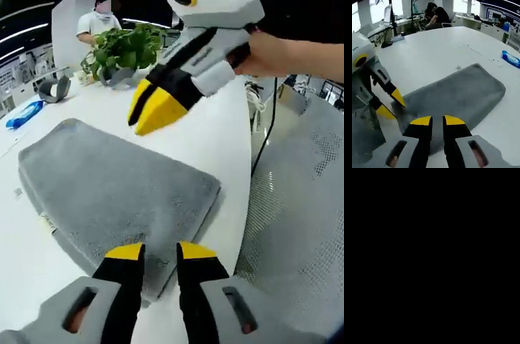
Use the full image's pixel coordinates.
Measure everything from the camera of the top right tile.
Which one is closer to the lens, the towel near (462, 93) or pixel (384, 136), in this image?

pixel (384, 136)

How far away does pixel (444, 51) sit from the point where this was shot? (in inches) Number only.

16.6

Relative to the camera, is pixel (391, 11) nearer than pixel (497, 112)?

No

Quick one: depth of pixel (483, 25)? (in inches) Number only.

74.8

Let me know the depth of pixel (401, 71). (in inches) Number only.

12.9

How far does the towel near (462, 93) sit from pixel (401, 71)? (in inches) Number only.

9.8

